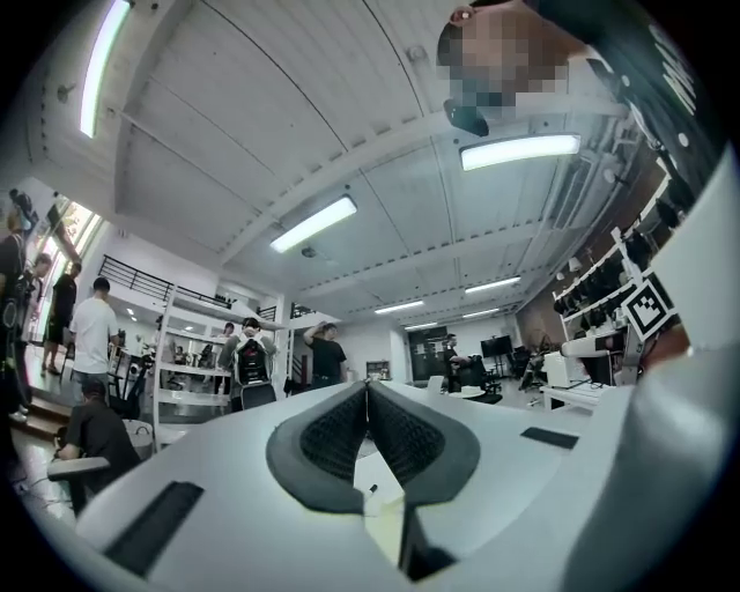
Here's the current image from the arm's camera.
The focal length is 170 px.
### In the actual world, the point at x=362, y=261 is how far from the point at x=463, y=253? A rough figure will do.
approx. 1.7m

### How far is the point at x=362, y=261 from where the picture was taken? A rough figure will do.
approx. 3.1m

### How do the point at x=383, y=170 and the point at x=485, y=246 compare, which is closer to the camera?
the point at x=383, y=170

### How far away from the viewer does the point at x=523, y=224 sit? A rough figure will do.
approx. 2.1m

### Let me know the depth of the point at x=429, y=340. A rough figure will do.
approx. 6.4m

